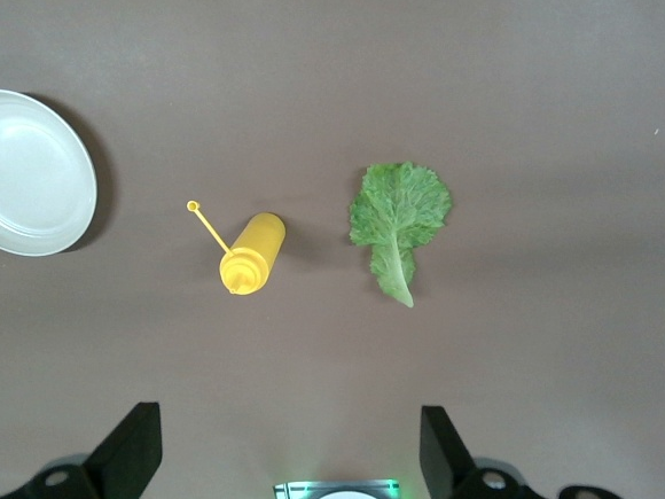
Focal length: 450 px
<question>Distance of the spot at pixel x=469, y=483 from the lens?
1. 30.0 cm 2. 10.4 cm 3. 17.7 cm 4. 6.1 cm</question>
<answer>2. 10.4 cm</answer>
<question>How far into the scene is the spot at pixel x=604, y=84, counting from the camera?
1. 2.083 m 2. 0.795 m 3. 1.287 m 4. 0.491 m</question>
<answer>4. 0.491 m</answer>
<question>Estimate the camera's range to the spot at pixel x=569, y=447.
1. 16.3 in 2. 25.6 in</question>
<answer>2. 25.6 in</answer>
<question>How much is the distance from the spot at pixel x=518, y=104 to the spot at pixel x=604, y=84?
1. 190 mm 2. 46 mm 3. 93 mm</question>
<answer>3. 93 mm</answer>
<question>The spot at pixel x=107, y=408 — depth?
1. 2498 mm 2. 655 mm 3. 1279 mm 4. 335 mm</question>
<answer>2. 655 mm</answer>
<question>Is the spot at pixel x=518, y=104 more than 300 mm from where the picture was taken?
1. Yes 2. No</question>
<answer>1. Yes</answer>
